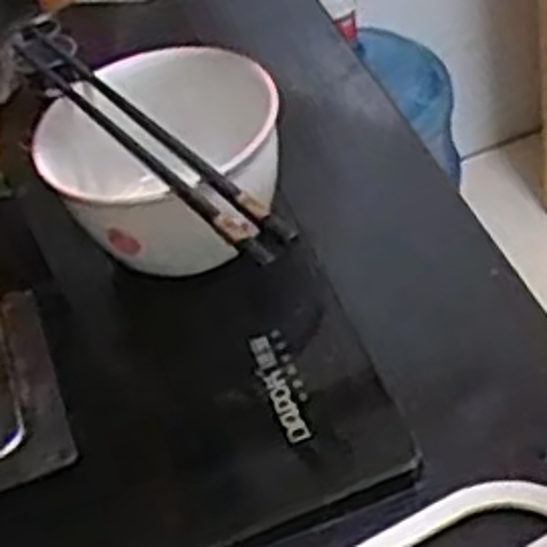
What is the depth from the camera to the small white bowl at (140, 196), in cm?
54.2
